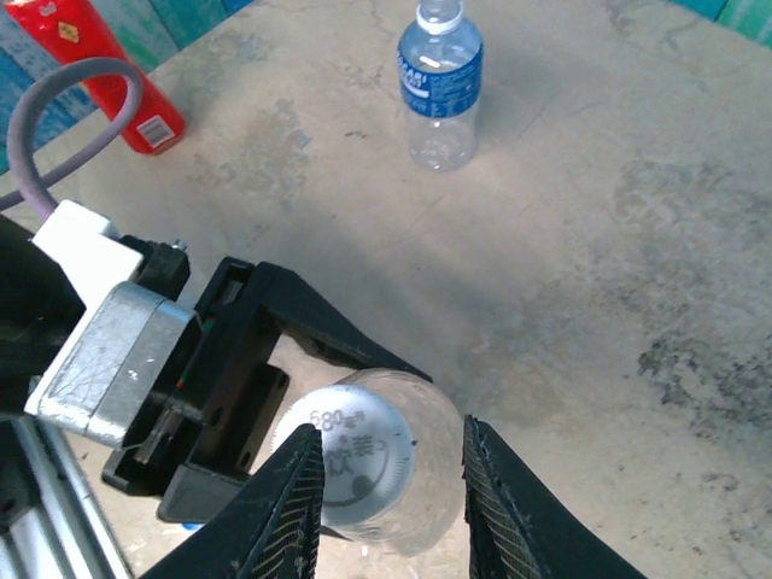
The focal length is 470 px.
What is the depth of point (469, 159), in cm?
43.8
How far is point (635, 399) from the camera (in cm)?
34.0
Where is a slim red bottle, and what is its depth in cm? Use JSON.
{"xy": [68, 27], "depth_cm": 36.3}
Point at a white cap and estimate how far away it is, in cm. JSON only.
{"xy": [368, 449], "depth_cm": 10.5}
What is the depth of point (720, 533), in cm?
30.2
